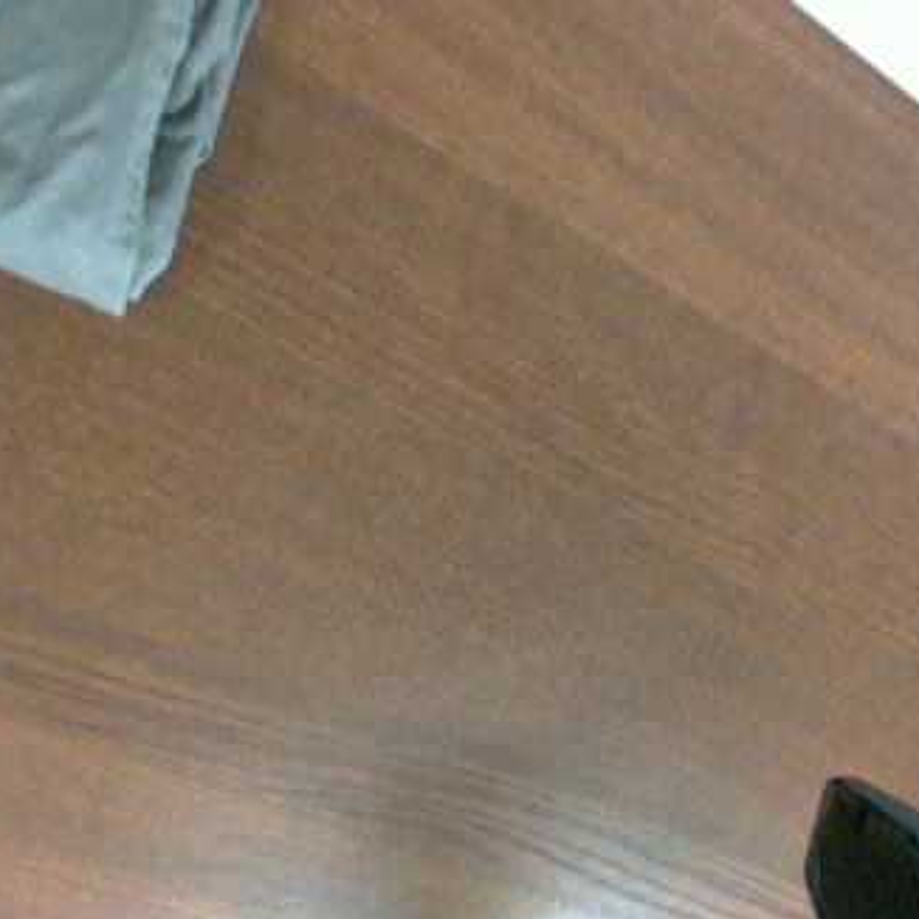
Question: Seen from my wrist camera, is the cloth at 1,122 above or below my line, and how far, in cm? Roughly is fine.
Answer: up 6 centimetres

Question: How far should I advance the hand so its fingertips are level with the cloth at 1,122, in cm? Roughly is fine.
Answer: ~26 centimetres

Question: Relative to my fingertips, how far to the side is the cloth at 1,122, in cm? Roughly is fine.
Answer: left 12 centimetres

